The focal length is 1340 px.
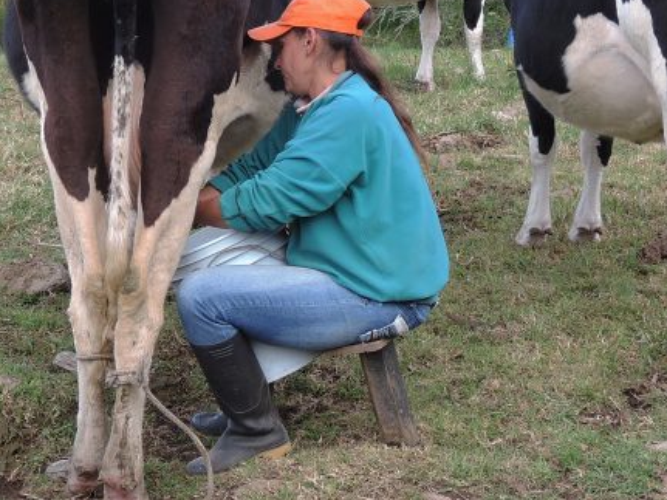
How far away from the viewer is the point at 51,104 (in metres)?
4.25

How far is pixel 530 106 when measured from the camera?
7.32 m

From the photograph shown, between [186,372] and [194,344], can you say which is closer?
[194,344]

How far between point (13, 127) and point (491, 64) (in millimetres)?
5023

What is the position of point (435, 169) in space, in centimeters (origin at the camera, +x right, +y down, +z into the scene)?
(67, -53, 873)

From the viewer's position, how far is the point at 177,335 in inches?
236

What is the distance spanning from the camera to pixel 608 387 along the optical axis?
540 cm

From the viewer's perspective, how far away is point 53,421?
198 inches

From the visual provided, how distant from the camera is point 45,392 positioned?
17.0 feet

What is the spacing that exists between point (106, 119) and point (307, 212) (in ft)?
2.44

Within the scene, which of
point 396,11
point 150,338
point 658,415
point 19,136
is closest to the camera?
point 150,338

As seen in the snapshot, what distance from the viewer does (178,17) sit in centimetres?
424

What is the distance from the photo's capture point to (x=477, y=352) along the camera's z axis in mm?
5754

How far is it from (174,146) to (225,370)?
32.8 inches

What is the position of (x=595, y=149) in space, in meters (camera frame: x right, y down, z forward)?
(1.41, -0.54, 7.22)

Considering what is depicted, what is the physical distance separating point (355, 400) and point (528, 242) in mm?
2280

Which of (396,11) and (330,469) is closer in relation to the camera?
(330,469)

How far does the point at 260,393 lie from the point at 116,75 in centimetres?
124

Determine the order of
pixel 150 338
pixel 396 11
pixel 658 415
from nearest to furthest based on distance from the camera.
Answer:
pixel 150 338 → pixel 658 415 → pixel 396 11

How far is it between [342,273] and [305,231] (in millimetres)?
204

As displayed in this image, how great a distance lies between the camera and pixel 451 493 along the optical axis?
4.43m

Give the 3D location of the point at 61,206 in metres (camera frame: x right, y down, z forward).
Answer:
(-0.88, -0.14, 4.31)
